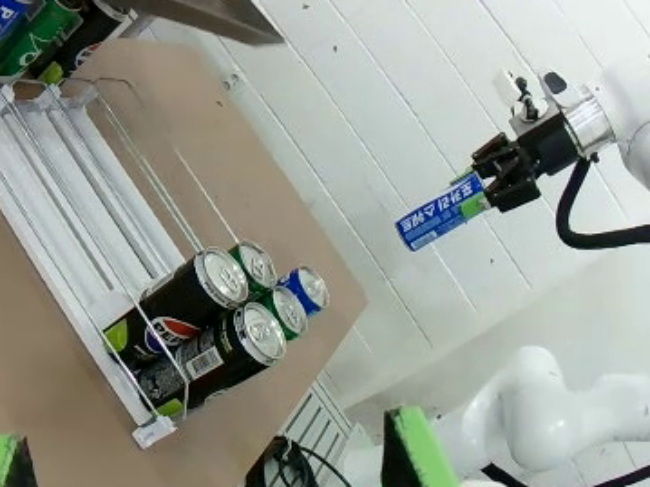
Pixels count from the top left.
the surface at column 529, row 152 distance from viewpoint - 31.7in
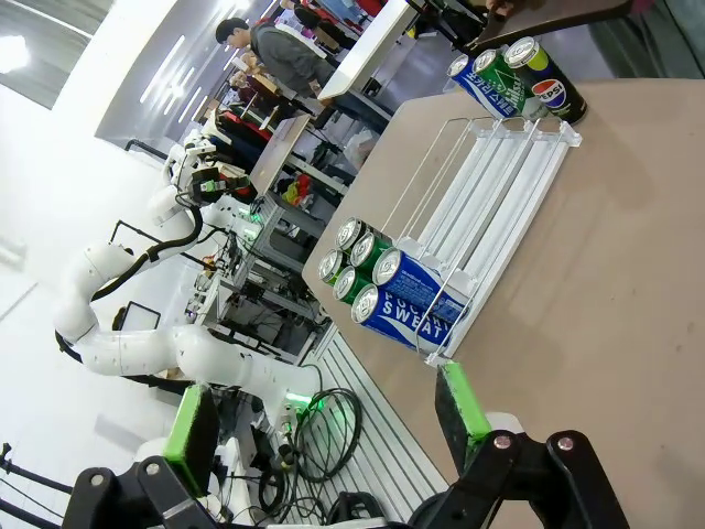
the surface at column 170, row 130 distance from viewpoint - 214.0in
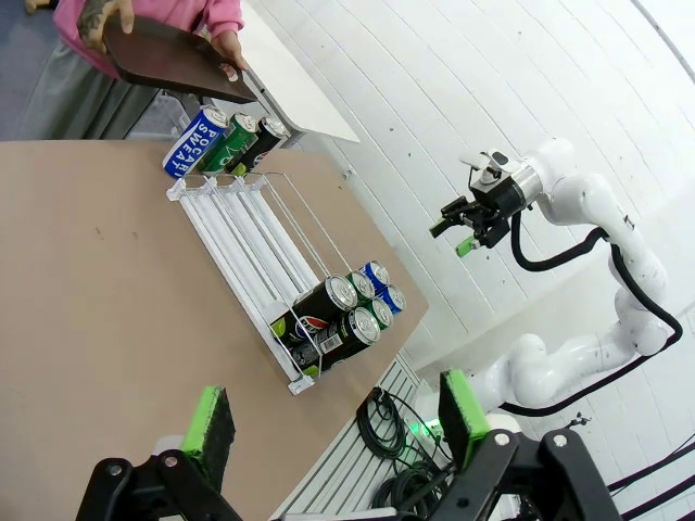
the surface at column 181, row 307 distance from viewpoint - 19.4in
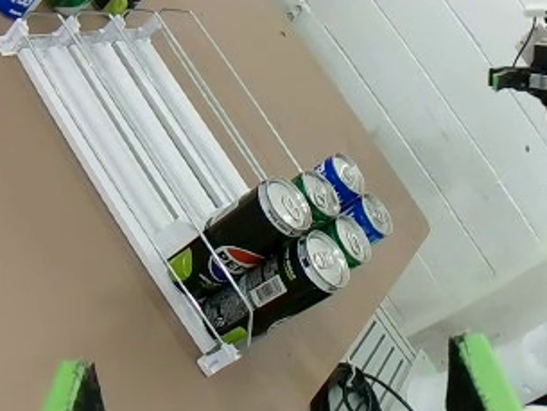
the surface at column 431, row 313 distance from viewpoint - 88.8in
